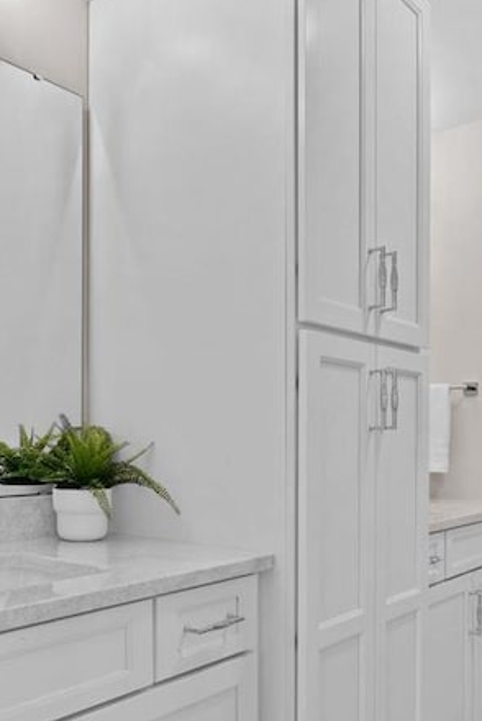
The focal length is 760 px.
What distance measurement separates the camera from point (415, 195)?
210 cm

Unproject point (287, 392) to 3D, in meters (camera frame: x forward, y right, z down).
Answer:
(1.56, 0.09, 0.07)

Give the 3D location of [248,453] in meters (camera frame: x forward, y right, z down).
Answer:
(1.60, 0.01, 0.20)

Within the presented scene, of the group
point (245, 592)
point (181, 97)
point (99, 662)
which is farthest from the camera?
point (181, 97)

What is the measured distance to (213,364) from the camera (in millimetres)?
1677

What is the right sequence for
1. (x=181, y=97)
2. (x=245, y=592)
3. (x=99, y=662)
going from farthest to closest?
(x=181, y=97), (x=245, y=592), (x=99, y=662)

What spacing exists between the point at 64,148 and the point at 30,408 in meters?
0.68

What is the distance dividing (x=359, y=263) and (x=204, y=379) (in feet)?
1.45

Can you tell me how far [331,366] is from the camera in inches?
66.0

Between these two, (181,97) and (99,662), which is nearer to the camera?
(99,662)

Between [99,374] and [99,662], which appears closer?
[99,662]

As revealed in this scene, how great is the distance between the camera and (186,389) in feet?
5.66

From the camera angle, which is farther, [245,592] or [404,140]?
[404,140]

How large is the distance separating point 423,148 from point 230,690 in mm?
1472

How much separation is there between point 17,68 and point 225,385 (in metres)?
0.95

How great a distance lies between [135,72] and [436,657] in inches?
72.3

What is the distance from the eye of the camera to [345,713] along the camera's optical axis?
163 cm

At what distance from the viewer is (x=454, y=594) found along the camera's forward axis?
2.45 m

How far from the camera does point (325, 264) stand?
1667 millimetres

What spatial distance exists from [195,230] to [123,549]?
73 cm

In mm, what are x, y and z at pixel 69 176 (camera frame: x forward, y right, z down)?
(1983, -451, -474)

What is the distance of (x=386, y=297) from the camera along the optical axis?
1.86 metres

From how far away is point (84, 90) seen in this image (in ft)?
6.72
